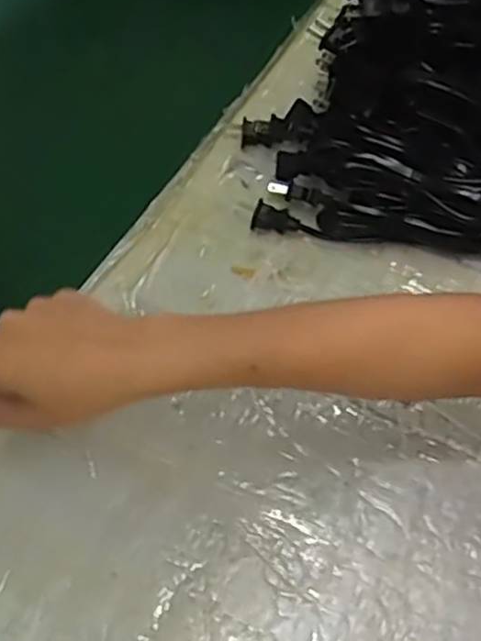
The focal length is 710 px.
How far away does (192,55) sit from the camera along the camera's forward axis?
1.100 m

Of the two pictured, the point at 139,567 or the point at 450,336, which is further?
the point at 139,567

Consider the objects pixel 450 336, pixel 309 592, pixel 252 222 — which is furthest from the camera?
pixel 252 222

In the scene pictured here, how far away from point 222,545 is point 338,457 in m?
0.102

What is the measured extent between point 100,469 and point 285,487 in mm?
128

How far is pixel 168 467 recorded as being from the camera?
1.608 ft

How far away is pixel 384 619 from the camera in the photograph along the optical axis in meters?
0.435

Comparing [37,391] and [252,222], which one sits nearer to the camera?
[37,391]

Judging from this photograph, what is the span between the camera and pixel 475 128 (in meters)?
0.593

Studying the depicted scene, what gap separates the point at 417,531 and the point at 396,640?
0.234 ft

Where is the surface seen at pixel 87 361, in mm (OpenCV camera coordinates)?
(-86, 24, 399)

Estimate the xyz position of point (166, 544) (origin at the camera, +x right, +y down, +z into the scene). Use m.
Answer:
(-0.048, 0.148, 0.461)

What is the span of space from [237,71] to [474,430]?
77.4 cm

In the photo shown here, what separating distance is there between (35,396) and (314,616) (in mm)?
218

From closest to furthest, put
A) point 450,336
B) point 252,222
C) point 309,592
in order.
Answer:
point 450,336 → point 309,592 → point 252,222

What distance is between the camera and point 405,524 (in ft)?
1.535

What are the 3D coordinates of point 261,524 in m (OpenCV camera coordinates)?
(0.014, 0.137, 0.468)

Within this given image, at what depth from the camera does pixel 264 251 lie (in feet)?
1.946

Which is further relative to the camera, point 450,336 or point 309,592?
point 309,592

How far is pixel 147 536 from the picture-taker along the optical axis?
0.465 m

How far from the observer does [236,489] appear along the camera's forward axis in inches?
18.95

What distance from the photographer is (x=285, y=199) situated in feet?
2.001

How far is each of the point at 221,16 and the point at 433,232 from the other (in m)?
0.619
